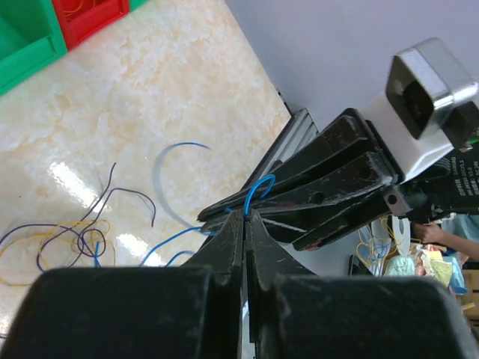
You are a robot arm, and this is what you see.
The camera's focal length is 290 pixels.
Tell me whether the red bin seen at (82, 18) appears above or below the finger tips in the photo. above
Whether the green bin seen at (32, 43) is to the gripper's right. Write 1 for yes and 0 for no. 0
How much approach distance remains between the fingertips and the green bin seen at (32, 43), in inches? 8.7 in
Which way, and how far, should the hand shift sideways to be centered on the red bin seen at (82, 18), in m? 0.195 m to the left
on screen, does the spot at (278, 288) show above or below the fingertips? below
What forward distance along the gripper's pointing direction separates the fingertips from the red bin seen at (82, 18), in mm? 285 mm
